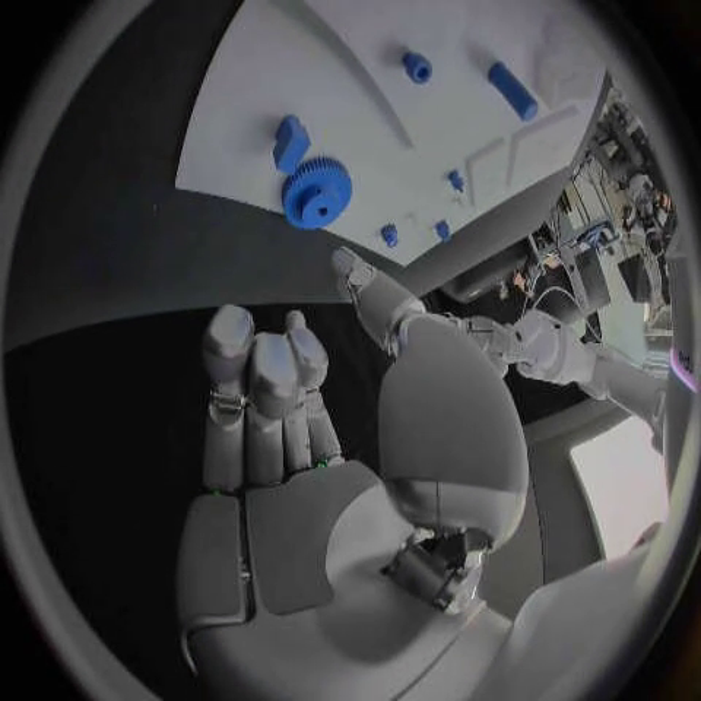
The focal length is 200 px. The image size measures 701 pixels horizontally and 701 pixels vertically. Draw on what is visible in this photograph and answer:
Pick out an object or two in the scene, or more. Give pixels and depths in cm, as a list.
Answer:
- gear (316, 194): 12.8 cm

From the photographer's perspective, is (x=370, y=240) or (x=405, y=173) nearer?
(x=405, y=173)

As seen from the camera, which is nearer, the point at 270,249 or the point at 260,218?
the point at 260,218

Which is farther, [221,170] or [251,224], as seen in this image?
[251,224]

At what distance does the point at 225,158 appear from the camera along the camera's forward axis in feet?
0.29

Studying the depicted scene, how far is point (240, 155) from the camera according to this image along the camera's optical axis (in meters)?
0.09

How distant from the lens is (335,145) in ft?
0.37

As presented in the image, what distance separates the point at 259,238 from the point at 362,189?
0.11 meters

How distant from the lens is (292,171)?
9.6 cm

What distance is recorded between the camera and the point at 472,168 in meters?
0.15

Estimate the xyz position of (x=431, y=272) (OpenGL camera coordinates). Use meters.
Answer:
(0.250, 0.178, -0.520)

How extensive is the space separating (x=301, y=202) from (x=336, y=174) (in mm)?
32

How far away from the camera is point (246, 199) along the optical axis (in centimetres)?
12.5

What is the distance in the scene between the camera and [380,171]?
150mm

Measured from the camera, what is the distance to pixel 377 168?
0.15 meters

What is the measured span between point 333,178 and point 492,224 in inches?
16.17

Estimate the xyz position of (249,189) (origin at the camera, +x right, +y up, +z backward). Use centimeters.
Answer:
(-7.2, 9.6, -11.9)

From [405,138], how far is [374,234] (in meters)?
0.12
